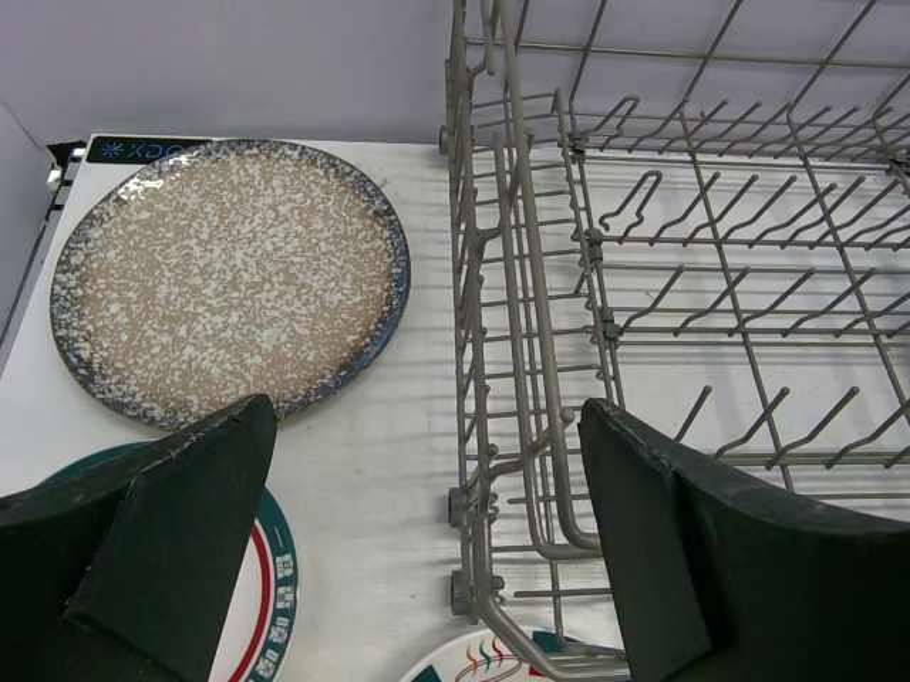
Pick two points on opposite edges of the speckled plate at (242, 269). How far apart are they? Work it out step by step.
Physical span ≈ 27.2 cm
Edges: (52, 300), (408, 262)
Span in the image = √((408 − 52)² + (300 − 262)²) = 358 px
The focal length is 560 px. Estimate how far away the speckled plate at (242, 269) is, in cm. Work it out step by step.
Distance from the camera = focal length × physical span / span in the image = 560 × 27.2 / 358 = 42.5 cm
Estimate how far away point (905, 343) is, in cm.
46.1
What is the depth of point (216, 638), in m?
0.116
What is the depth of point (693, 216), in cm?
51.0
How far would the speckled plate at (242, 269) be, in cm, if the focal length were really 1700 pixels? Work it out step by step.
Distance from the camera = focal length × physical span / span in the image = 1700 × 27.2 / 358 = 129.2 cm
